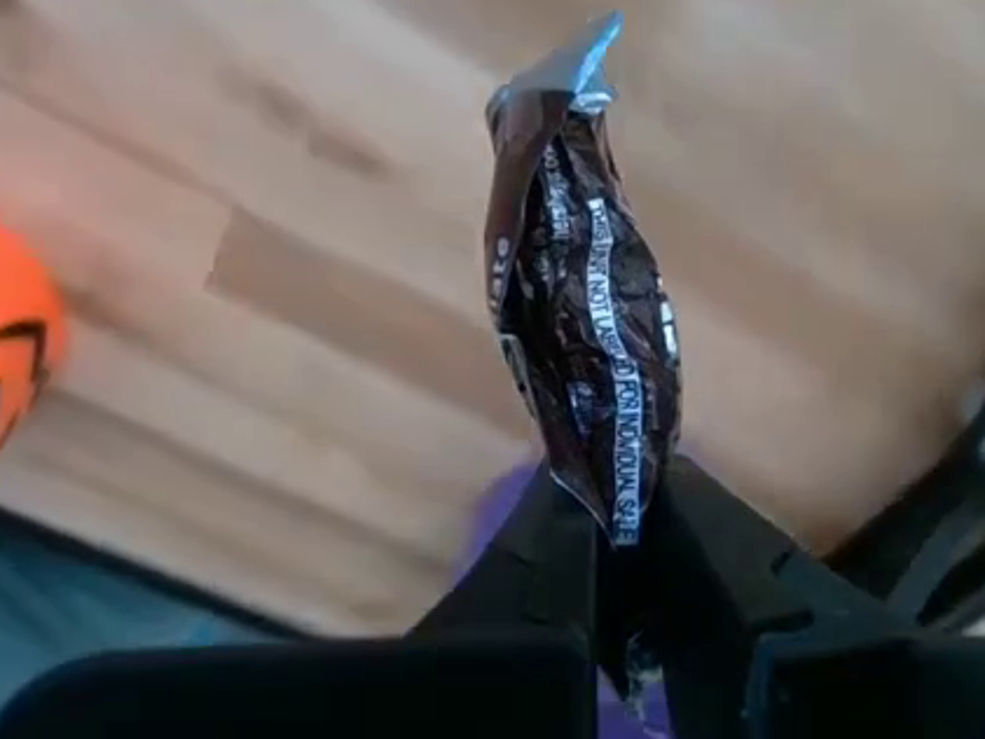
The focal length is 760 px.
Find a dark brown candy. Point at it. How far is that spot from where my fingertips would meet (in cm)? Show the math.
Where the fingertips would meet: pixel (637, 485), depth: about 10.9 cm
Dark brown candy: pixel (583, 316), depth: about 8.5 cm
Ahead = object depth - fingertip depth = 8.5 - 10.9 = -2.4 cm
Right of the fingertips: about -0.8 cm
Down from the fingertips: about -2.3 cm
Total distance = sqrt(ahead^2 + right^2 + down^2) = sqrt((-2.4)^2 + (-0.8)^2 + (-2.3)^2) = 3.4 cm
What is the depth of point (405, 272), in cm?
29.5
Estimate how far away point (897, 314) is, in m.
0.294
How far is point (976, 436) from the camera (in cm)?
31.5
